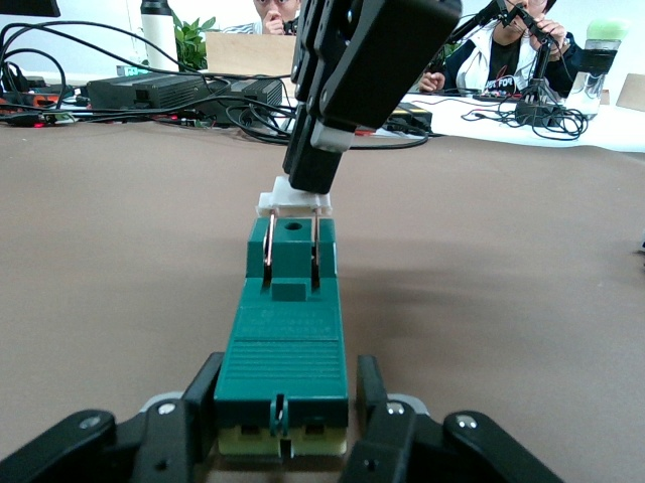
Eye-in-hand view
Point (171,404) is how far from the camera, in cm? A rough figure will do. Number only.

12

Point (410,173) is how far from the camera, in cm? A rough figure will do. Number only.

44

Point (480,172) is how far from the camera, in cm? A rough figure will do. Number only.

45

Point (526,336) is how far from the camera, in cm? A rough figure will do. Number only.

20

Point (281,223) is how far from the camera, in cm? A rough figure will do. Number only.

19

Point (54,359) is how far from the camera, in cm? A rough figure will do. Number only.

17

